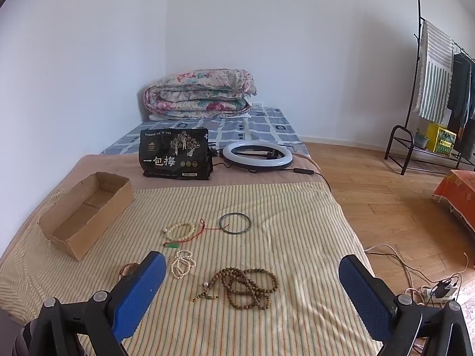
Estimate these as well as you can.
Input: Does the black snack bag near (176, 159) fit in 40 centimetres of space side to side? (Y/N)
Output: Y
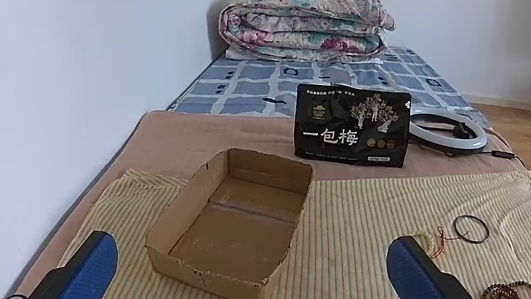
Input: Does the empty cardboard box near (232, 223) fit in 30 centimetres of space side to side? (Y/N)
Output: Y
